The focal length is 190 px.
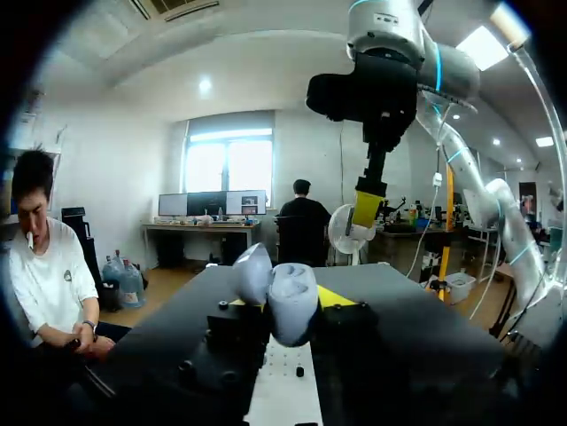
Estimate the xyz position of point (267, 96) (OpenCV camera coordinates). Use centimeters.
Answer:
(-34.7, -176.1, 230.0)

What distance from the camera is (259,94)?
223.7 centimetres

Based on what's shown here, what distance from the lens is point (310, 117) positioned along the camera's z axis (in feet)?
9.00

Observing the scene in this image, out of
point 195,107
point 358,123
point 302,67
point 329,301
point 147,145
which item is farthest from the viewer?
point 358,123

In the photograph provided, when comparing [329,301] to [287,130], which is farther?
[287,130]

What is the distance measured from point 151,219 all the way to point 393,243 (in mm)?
3184

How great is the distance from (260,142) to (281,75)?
118.4 cm

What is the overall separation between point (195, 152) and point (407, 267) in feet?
11.30

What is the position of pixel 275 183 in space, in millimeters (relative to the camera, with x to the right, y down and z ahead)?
(-256, -519, 2836)

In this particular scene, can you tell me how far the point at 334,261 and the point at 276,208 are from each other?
1.17 m

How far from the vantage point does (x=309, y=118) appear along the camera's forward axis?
2.74m

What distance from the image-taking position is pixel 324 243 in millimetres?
1904

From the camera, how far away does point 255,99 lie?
7.738 feet

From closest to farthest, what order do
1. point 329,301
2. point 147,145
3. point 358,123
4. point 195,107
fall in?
point 329,301
point 147,145
point 195,107
point 358,123

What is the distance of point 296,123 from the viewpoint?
2756mm

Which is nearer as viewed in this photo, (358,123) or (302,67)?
(302,67)

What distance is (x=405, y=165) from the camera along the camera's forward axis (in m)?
2.74

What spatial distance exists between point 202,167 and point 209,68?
1.69 m

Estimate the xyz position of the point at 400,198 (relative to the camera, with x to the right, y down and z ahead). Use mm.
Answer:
(1833, -316, 2772)

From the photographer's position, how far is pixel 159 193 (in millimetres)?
2515

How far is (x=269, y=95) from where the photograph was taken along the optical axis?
2.28 m

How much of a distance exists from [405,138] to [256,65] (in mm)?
2698

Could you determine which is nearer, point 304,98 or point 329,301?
point 329,301
